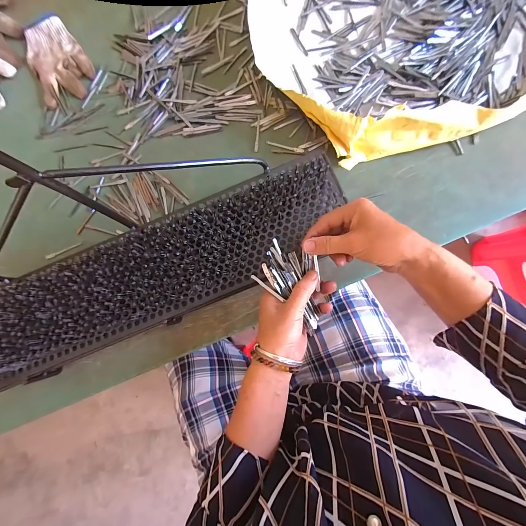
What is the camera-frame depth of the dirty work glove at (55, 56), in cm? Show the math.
Edge pixels: (46, 17), (81, 99)
Physical span parallel to the image plane ≈ 17.1 cm
Span in the image = √((81 - 46)² + (99 - 17)²) = 89 px
Focal length ≈ 260 px
Depth = focal length × physical span / span in the image = 260 × 17.1 / 89 = 50.0 cm
